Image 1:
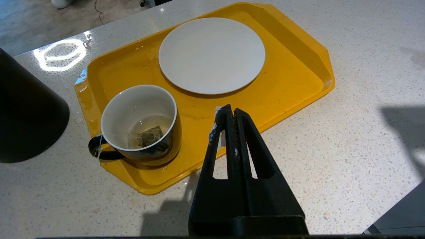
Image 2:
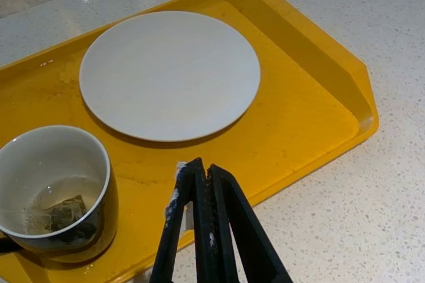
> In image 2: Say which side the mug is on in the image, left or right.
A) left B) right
A)
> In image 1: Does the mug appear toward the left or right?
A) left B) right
A)
